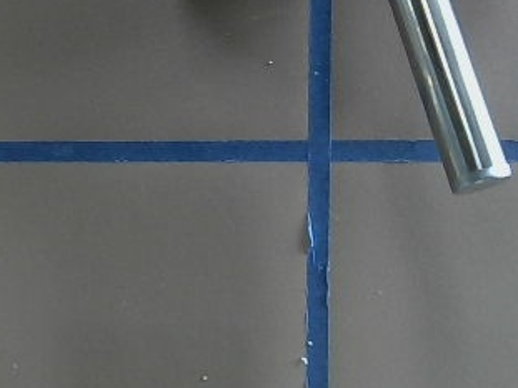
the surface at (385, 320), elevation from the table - 0.0 cm.
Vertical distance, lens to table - 35.2 cm.
